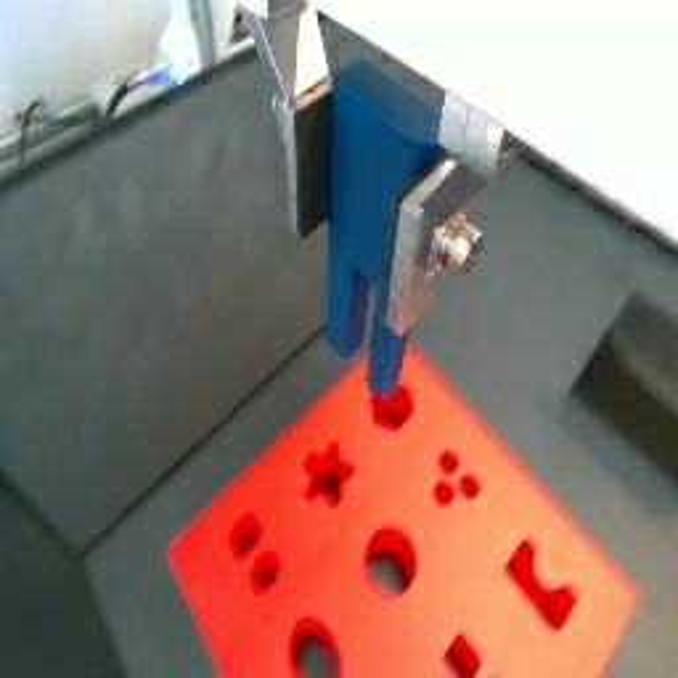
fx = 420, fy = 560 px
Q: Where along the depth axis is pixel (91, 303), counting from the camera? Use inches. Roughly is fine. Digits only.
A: 13
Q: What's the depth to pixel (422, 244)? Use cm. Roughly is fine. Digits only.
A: 11
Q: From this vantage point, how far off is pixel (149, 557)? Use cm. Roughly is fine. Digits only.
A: 34
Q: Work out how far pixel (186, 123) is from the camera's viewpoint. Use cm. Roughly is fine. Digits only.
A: 37
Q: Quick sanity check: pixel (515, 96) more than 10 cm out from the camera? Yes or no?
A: no
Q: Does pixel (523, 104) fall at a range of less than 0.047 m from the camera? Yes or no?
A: no
